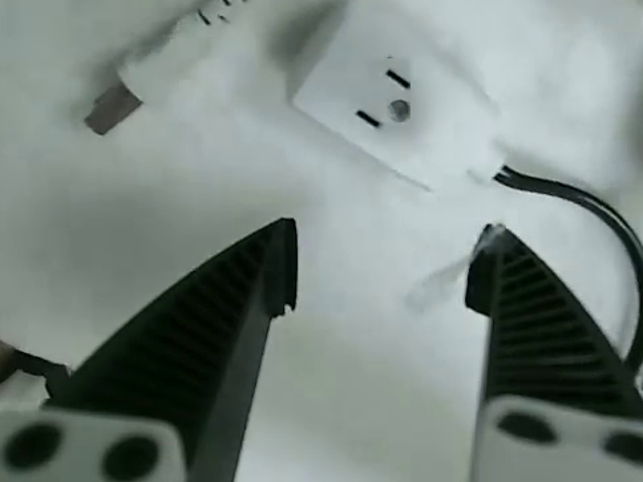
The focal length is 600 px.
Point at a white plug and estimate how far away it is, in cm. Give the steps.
Position in the image: (373, 79)
Edges: (314, 36), (503, 162)
Apparent span = √((503 - 314)² + (162 - 36)²) = 227 px
Actual span ≈ 5.8 cm
Depth = focal length × actual span / apparent span = 600 × 5.8 / 227 = 15.3 cm
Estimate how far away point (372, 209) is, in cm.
17.8
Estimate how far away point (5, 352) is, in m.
0.197
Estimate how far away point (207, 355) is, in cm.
9.4
